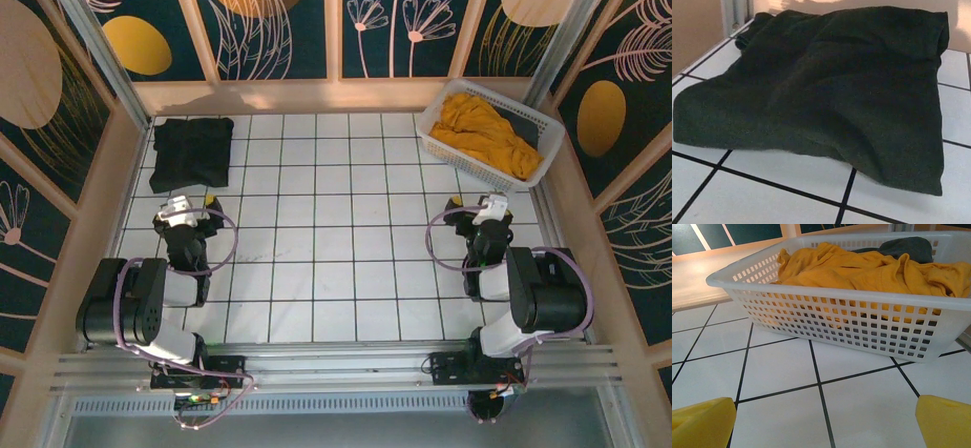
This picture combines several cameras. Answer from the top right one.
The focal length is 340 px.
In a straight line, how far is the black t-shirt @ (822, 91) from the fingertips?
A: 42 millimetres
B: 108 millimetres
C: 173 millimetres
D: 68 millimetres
C
